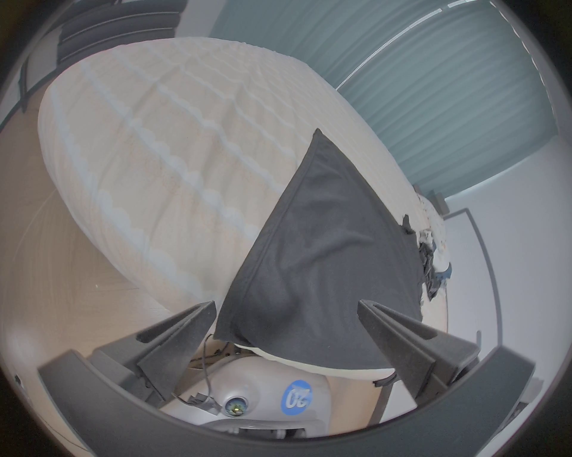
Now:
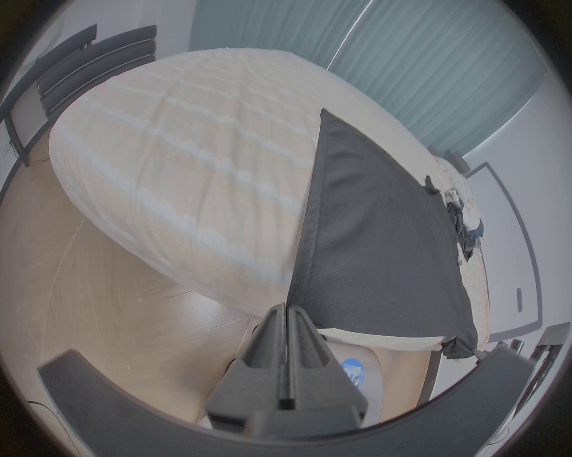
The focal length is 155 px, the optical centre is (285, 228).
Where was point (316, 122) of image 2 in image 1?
[306, 144]
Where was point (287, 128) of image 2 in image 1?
[273, 146]
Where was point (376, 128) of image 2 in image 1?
[367, 159]
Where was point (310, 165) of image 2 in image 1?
[287, 192]
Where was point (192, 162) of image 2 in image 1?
[160, 168]
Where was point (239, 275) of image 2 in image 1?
[187, 303]
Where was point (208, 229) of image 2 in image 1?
[160, 250]
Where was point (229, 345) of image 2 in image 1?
hidden
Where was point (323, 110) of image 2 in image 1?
[318, 130]
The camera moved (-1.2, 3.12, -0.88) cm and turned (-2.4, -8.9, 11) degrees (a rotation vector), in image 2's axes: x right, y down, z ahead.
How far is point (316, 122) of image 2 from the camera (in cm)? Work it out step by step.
In image 1: (306, 144)
Lens distortion: too large to triangulate
Depth by eye ~ 28.1 cm
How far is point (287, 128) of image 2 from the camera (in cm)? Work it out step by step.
In image 1: (273, 146)
Lens distortion: too large to triangulate
Depth by eye ~ 23.3 cm
